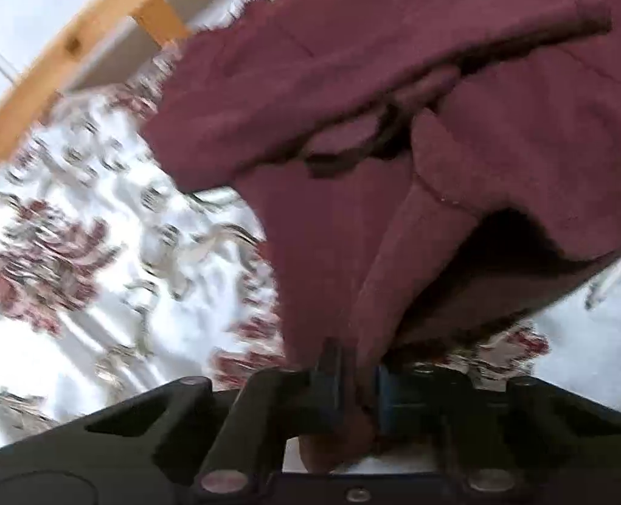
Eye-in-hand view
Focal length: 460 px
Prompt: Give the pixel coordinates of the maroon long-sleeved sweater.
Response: (476, 77)

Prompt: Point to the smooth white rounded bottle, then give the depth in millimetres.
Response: I can't see the smooth white rounded bottle here.

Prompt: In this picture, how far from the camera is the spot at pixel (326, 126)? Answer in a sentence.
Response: The spot at pixel (326, 126) sits 264 mm from the camera.

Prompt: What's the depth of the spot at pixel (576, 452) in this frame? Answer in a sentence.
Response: The estimated depth of the spot at pixel (576, 452) from the camera is 61 mm.

